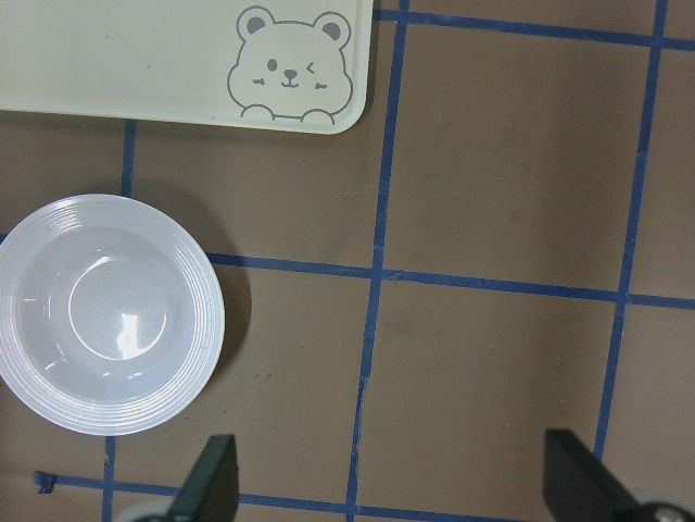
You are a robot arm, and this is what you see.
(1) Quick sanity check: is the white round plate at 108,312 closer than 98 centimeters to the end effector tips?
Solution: Yep.
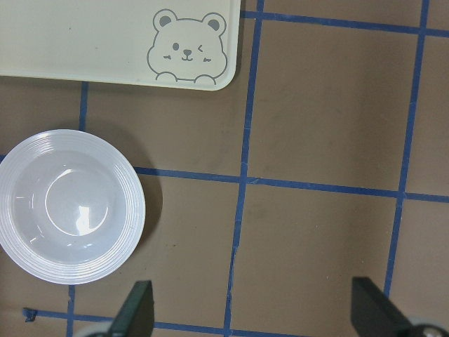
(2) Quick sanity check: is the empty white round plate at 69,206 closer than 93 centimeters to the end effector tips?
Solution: Yep.
